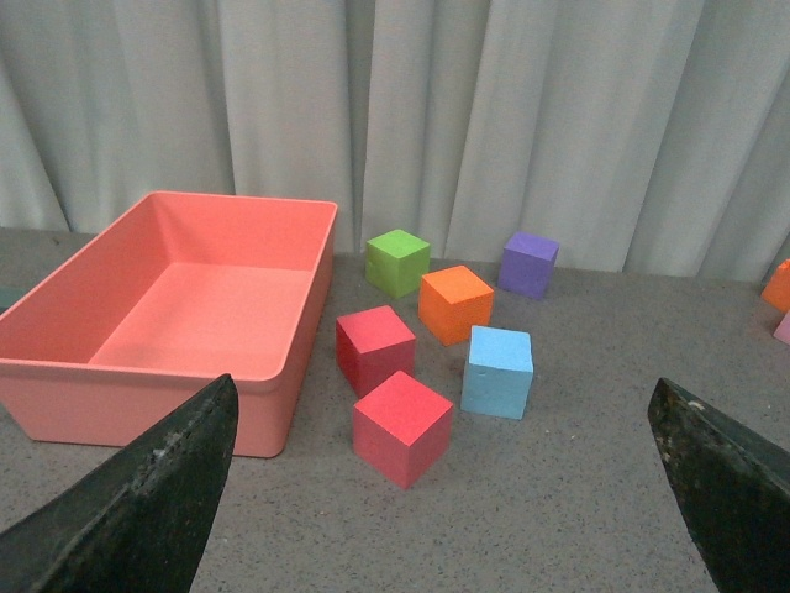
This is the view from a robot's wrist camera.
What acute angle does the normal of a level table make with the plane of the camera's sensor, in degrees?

33

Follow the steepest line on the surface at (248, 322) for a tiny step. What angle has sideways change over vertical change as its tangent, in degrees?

89

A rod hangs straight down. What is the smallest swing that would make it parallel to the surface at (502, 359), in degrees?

86

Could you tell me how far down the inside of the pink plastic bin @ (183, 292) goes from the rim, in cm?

9.9

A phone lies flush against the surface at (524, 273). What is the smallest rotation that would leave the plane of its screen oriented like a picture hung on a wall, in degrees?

2

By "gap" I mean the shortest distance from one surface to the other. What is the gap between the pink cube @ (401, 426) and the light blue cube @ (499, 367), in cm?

5.0

